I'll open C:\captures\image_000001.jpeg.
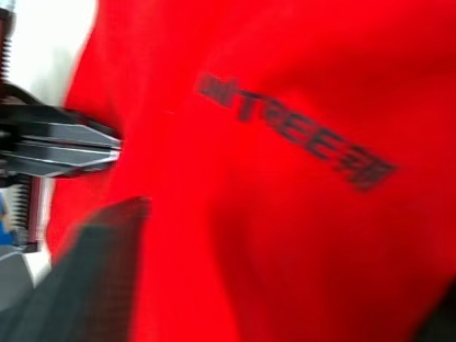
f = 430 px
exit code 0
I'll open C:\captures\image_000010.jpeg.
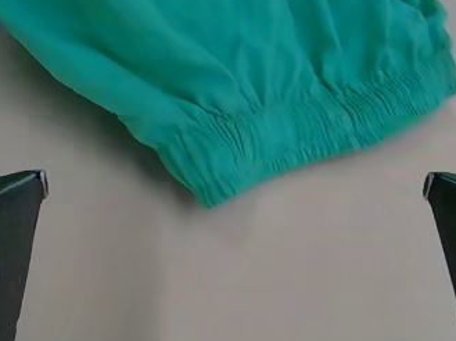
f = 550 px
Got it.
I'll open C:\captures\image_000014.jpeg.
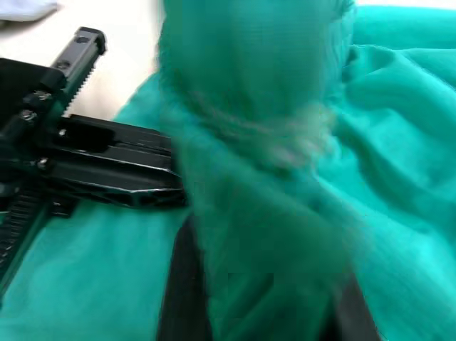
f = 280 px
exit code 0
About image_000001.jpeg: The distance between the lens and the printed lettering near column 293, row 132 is 9.4 cm.
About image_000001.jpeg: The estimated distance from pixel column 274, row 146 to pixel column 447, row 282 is 4.5 cm.
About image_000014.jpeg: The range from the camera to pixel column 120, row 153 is 10.6 cm.
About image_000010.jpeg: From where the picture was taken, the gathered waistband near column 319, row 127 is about 22.6 cm away.
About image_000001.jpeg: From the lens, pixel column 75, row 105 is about 21.3 cm away.
